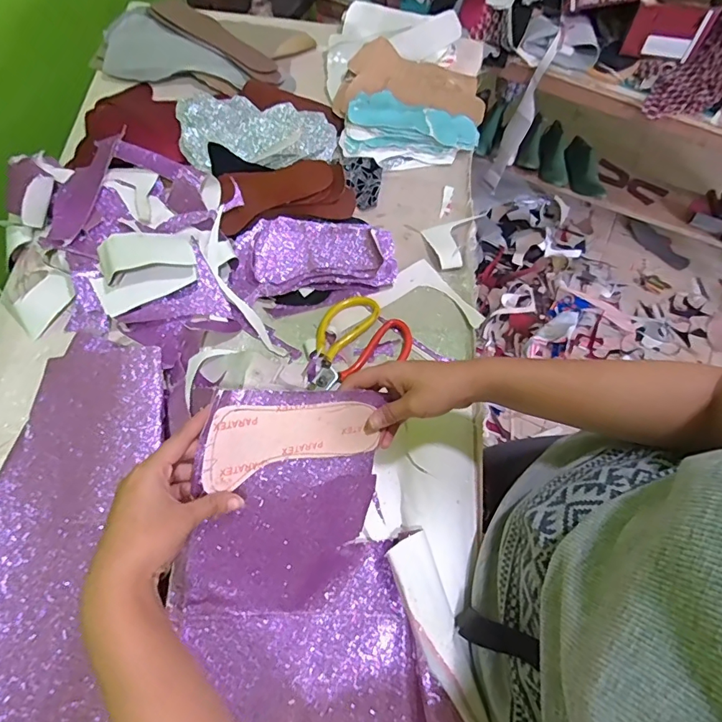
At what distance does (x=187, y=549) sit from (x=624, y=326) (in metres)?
1.50

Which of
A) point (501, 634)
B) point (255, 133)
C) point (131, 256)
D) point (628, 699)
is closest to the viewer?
point (628, 699)

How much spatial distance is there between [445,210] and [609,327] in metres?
1.05

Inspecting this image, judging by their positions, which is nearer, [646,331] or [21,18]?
[21,18]

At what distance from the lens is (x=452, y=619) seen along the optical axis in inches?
17.23

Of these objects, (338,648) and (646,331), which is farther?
(646,331)

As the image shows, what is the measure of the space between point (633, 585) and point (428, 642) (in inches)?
8.99

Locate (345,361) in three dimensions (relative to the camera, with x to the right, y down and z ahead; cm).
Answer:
(-1.9, 0.0, 57.6)

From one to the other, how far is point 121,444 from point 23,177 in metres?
0.38

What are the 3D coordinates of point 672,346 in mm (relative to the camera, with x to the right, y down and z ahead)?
(995, -47, 1484)

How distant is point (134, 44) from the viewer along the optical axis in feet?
2.46

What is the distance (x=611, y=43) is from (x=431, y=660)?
1.27 meters

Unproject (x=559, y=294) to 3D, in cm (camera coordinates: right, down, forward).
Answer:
(64.7, -21.8, 151.0)

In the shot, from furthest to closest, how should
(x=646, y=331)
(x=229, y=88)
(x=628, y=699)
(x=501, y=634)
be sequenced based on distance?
(x=646, y=331) → (x=229, y=88) → (x=501, y=634) → (x=628, y=699)

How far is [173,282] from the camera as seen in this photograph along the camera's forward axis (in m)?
0.57

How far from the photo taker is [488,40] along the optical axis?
1025 millimetres

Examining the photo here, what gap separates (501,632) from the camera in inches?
14.60

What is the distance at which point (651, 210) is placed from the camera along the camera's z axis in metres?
1.38

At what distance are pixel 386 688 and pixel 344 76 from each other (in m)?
0.83

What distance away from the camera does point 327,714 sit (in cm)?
43.5

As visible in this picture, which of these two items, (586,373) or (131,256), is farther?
(131,256)

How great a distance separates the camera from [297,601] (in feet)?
1.48

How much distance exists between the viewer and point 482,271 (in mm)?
1539
